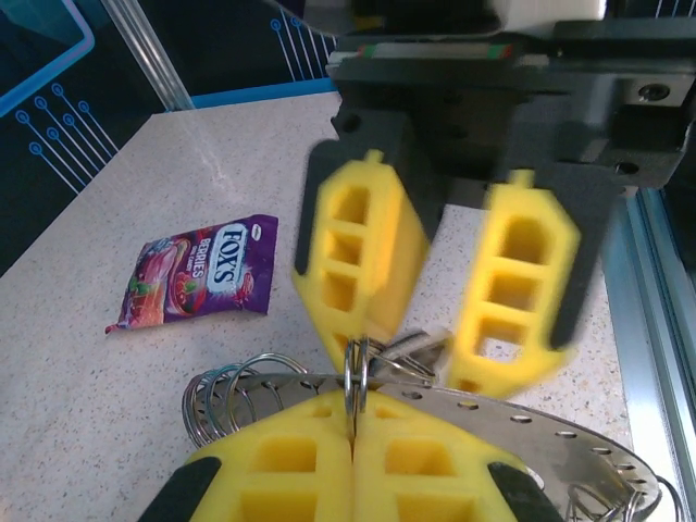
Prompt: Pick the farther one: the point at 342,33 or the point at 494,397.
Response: The point at 342,33

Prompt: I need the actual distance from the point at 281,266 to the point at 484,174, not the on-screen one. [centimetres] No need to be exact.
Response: 32 centimeters

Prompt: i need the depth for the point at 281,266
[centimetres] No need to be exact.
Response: 44 centimeters

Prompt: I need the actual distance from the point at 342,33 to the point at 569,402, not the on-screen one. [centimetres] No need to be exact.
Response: 27 centimeters

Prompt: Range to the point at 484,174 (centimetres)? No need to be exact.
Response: 14 centimeters

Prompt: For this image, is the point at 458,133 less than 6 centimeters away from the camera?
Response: Nope

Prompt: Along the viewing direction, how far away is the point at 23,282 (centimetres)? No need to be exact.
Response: 54 centimeters

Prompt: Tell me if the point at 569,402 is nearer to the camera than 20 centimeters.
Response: Nope

